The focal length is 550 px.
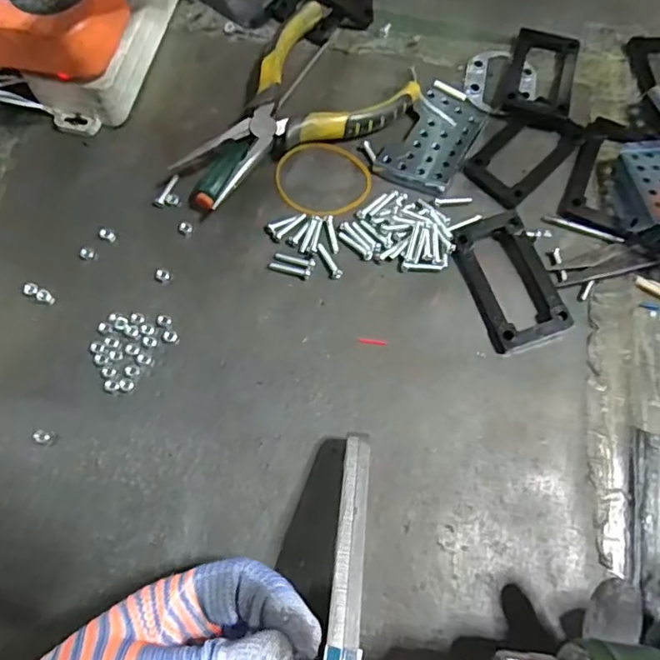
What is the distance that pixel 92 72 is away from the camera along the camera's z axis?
30.9 cm

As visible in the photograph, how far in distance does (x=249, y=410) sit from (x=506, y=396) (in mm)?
134

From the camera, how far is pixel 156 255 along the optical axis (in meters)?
0.311

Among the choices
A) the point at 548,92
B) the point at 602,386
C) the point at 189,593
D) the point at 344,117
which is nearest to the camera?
the point at 189,593

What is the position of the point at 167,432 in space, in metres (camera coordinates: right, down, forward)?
(-0.082, 0.051, 0.278)

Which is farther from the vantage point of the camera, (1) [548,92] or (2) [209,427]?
(1) [548,92]

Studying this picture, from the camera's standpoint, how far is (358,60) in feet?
1.213

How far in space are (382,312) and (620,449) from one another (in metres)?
0.140

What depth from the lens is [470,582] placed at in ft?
0.844

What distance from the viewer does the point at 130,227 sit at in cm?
31.7

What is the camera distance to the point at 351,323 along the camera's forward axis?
302mm

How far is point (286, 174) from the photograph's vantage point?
1.089ft

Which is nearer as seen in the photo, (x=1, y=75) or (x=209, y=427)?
(x=209, y=427)

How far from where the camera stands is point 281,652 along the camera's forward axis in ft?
0.607

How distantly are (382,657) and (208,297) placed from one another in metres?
0.195

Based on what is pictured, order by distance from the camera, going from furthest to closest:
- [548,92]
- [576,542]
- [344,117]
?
1. [548,92]
2. [344,117]
3. [576,542]

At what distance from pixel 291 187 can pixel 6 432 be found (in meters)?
0.202

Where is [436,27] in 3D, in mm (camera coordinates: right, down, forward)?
(73, -208, 381)

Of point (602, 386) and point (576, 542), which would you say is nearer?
point (576, 542)

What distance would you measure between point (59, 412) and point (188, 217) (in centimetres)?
12.7

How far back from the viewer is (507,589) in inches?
10.15

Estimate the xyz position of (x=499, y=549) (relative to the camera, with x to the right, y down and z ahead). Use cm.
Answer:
(8.1, 10.4, 26.3)
